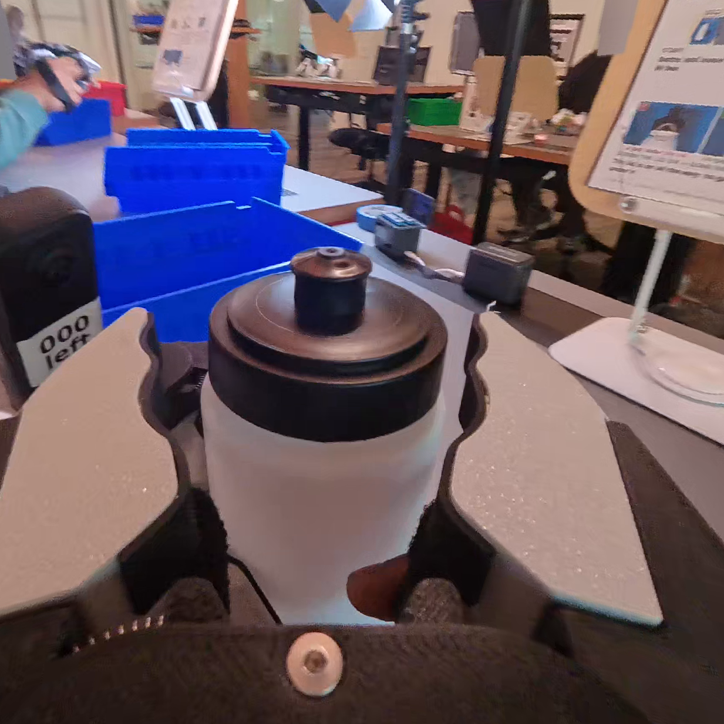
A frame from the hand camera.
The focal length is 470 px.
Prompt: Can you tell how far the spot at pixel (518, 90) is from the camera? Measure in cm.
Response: Roughly 186.5 centimeters.

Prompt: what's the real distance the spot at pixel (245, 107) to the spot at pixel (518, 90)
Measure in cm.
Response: About 360.6 centimeters apart.

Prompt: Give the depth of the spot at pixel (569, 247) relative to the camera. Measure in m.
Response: Its depth is about 2.578 meters.

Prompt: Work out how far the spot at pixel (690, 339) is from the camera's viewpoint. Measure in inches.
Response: I'd estimate 23.4 inches.

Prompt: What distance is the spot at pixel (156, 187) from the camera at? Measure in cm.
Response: I'd estimate 71.6 centimeters.

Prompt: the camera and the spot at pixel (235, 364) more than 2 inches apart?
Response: Yes.

